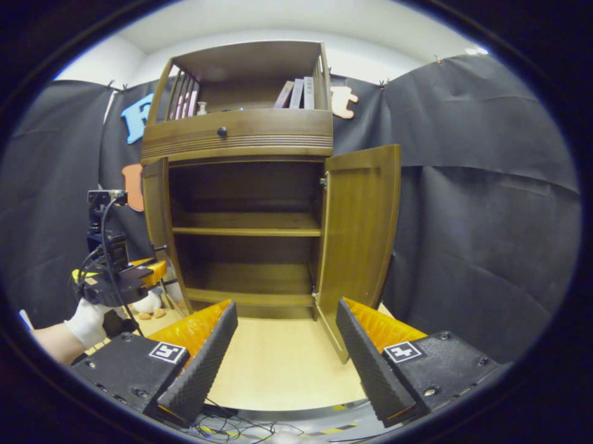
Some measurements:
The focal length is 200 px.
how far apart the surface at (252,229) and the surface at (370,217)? 0.346 m
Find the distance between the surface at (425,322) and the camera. 0.725 m
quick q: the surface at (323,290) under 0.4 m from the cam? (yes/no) No
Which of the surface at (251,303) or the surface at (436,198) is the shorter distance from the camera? The surface at (251,303)
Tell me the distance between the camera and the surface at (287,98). 0.617 m
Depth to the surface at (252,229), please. 0.539 m
